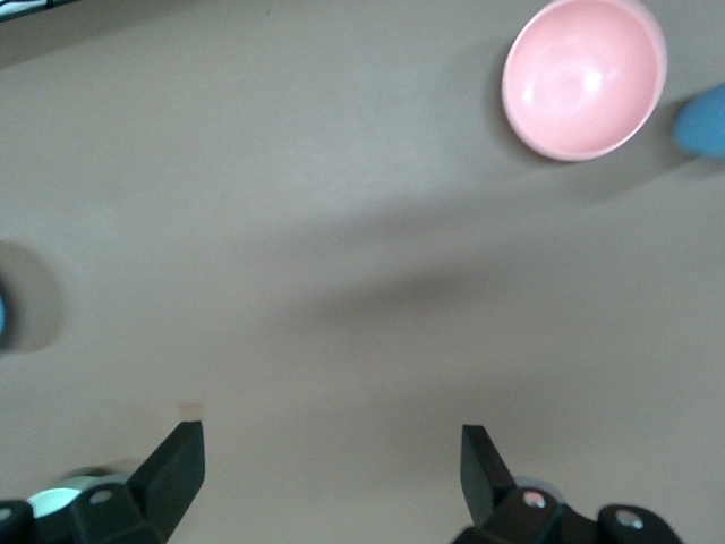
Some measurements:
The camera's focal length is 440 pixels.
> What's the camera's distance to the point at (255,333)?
Around 49.7 cm
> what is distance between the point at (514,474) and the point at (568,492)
Around 6.7 cm
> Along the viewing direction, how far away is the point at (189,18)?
Around 43.5 cm
